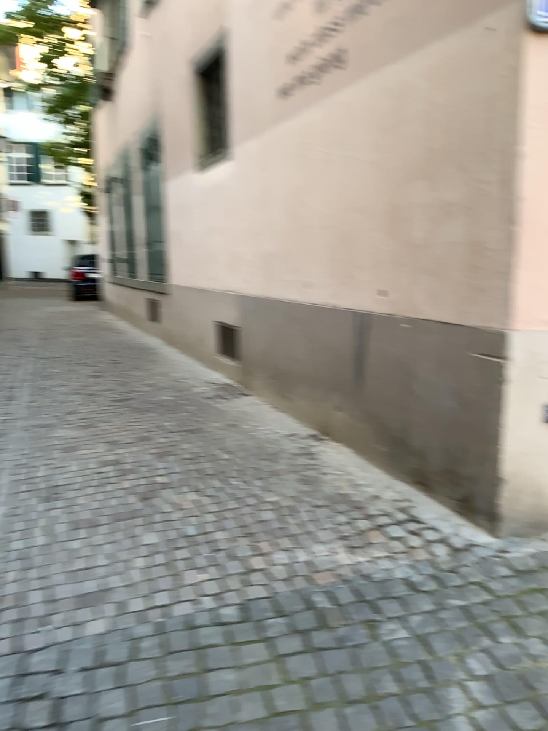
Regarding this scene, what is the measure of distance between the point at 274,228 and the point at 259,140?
712 millimetres

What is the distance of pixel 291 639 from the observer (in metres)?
2.03

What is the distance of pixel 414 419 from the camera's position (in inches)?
125

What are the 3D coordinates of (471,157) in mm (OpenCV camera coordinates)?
(871, -880, 2662)

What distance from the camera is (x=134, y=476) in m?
3.54

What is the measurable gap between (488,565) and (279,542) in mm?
880

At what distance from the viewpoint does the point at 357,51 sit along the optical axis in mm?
3234

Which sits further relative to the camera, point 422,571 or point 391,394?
point 391,394

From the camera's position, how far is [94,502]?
10.5ft

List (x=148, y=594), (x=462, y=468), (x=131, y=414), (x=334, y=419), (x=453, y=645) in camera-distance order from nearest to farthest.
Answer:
1. (x=453, y=645)
2. (x=148, y=594)
3. (x=462, y=468)
4. (x=334, y=419)
5. (x=131, y=414)

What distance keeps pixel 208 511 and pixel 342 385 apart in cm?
131

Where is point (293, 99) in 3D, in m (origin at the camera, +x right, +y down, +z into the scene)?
(0.14, -1.75, 4.11)

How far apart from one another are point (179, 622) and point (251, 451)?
181 cm

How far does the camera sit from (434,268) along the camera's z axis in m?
2.94

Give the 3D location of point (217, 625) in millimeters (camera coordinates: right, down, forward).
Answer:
(-196, 940, 2127)

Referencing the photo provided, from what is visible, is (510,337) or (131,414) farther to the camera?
(131,414)

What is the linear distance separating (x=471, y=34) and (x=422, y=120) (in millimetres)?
462

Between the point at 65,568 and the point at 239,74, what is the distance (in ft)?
13.0

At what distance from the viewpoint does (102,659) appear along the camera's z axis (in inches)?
77.2

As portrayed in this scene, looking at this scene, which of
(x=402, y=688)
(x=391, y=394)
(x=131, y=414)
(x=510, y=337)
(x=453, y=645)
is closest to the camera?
(x=402, y=688)

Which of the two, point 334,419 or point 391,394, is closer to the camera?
point 391,394

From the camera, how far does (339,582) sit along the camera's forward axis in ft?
7.79

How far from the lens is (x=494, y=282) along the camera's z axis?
8.55 ft
